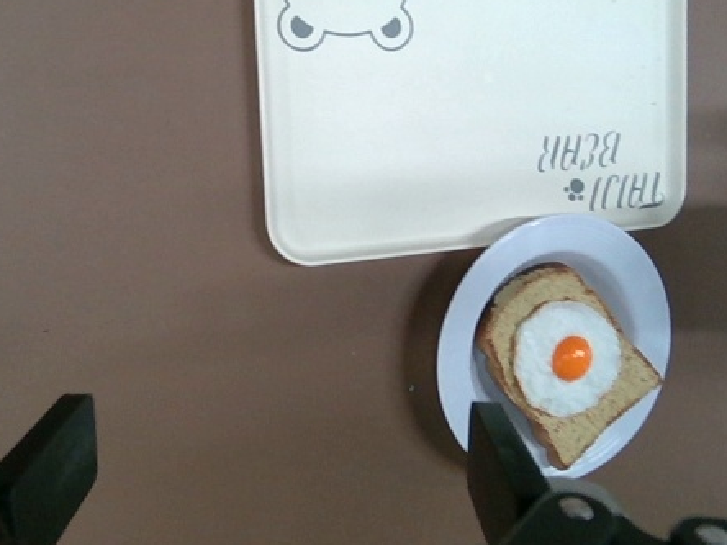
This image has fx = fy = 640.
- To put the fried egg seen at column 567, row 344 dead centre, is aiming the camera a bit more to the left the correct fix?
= no
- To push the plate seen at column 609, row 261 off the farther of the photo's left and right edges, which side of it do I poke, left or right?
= right
